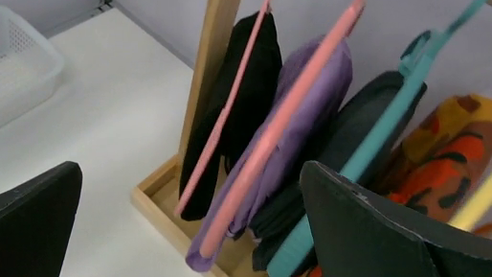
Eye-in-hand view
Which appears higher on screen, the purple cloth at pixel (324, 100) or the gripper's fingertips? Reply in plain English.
The purple cloth at pixel (324, 100) is higher in the image.
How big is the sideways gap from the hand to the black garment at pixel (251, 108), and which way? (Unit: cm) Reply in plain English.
The left/right displacement of the black garment at pixel (251, 108) relative to the tool tip is 6.9 centimeters to the right.
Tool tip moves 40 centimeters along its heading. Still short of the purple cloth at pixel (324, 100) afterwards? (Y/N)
N
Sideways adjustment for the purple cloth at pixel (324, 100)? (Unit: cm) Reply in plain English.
Measured sideways from the fingers, the position of the purple cloth at pixel (324, 100) is 14.7 centimeters to the right.
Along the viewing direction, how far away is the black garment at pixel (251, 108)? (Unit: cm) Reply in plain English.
The black garment at pixel (251, 108) sits 46.8 centimeters from the camera.
